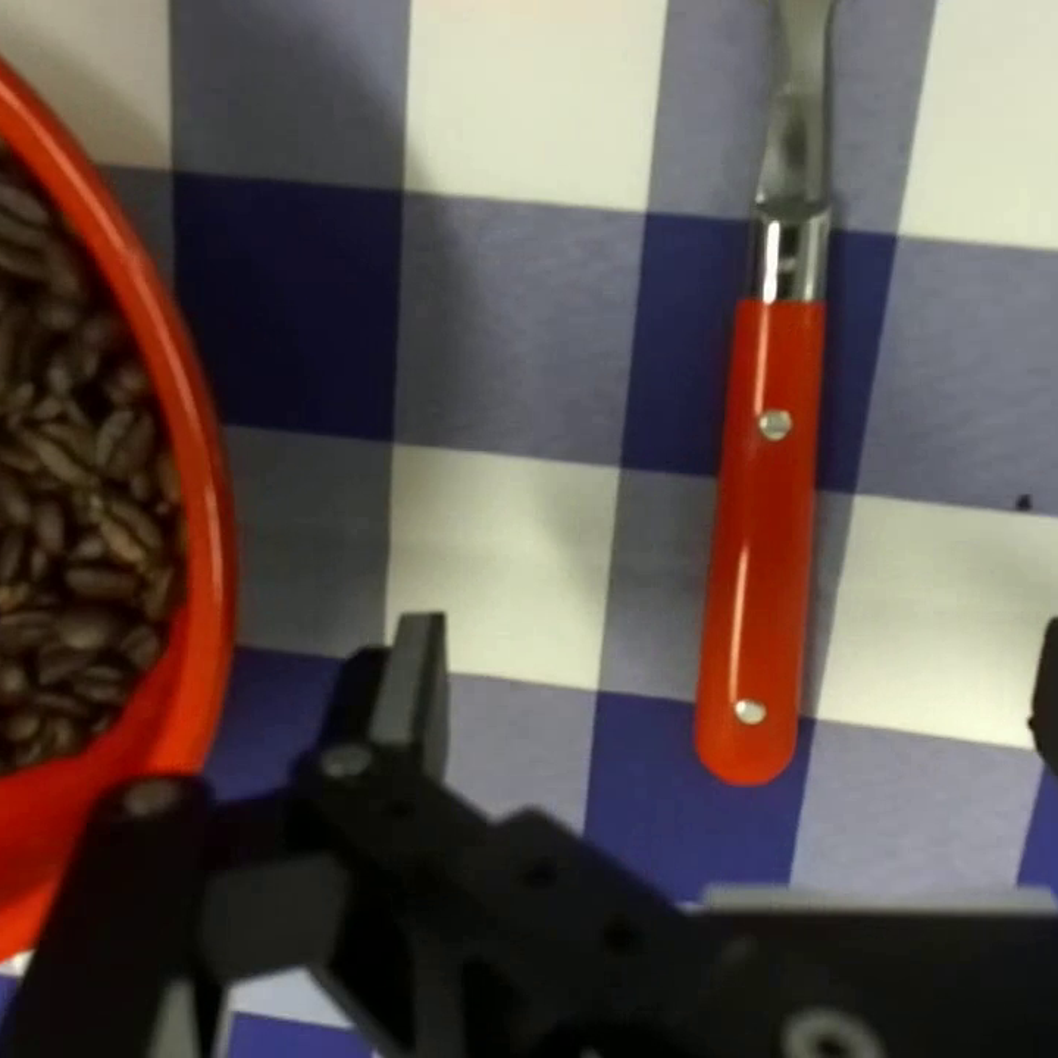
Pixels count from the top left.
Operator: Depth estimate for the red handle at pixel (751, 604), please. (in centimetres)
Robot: 18.6 centimetres
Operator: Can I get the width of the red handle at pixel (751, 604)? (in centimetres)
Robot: 1.6 centimetres
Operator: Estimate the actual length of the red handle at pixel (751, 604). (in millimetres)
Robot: 86 millimetres
